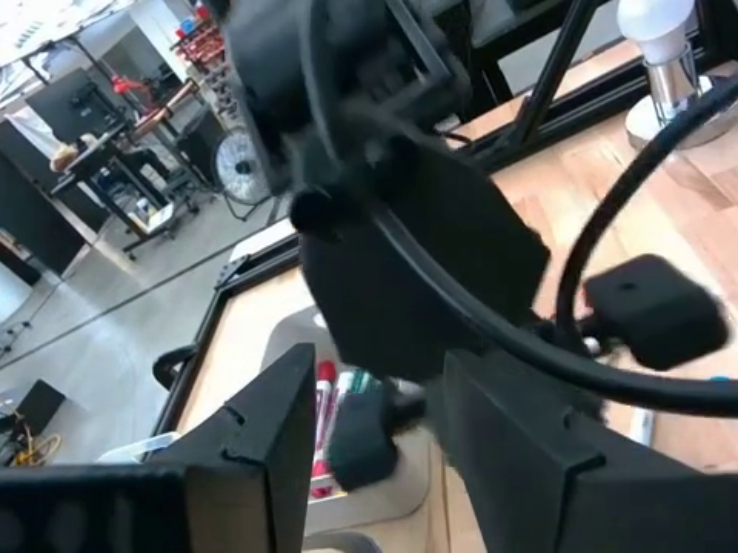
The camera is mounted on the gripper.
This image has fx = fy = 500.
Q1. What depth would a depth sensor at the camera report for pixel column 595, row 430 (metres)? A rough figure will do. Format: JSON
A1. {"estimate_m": 0.07}

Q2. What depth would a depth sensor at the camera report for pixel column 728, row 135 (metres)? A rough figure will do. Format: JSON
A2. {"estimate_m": 0.47}

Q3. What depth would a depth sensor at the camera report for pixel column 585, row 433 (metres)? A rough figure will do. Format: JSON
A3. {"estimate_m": 0.07}

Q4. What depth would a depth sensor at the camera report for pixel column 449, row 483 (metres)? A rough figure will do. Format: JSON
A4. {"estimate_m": 0.37}

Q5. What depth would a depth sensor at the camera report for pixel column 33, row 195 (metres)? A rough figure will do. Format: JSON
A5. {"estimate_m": 4.38}

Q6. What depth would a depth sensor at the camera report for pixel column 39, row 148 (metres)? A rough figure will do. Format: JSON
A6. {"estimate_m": 4.15}

